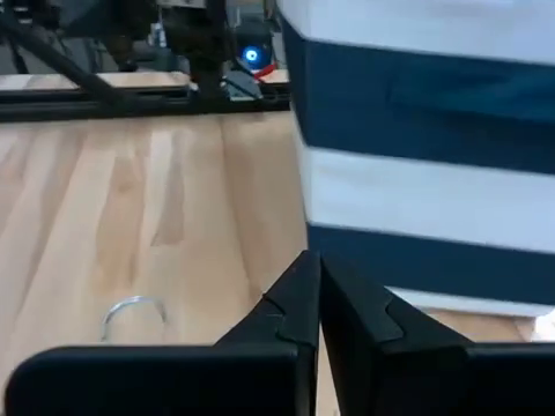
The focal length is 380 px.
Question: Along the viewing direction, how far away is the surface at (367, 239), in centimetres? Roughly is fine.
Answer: 28

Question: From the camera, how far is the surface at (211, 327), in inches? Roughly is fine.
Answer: 12

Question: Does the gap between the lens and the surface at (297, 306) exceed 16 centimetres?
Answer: no

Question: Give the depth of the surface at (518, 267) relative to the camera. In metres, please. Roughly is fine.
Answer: 0.28

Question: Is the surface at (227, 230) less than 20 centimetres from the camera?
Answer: no

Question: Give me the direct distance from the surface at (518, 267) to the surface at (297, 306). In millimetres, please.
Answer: 273

